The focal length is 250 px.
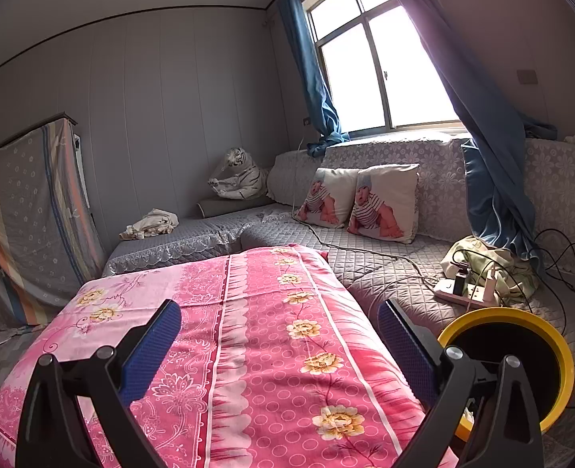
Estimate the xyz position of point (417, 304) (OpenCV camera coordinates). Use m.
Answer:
(0.337, 0.182, 0.554)

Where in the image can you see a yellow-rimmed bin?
(520,355)

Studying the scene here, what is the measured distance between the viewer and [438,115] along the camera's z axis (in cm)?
131.9

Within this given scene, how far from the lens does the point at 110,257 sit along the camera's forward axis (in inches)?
52.52

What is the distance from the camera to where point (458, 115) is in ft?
2.596

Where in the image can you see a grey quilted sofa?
(381,267)

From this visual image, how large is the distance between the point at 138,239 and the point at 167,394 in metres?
1.786

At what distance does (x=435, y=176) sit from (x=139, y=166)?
7.954 ft

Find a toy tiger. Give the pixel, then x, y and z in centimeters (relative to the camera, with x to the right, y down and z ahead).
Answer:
[237, 179], at (-48.1, -52.5, 230.6)

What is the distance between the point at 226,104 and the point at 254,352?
2.614m

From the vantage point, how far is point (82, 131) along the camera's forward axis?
1629mm

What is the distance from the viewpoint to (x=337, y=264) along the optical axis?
869 millimetres

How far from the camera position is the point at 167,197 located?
2.216 m

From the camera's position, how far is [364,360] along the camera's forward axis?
0.904ft

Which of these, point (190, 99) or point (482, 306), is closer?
point (482, 306)

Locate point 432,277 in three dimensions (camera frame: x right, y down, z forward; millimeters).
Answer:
(447, 135, 652)

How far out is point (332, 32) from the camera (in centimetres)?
174.7

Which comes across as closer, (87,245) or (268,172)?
(87,245)

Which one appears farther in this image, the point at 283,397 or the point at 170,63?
the point at 170,63

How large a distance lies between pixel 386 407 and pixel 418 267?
63.9cm
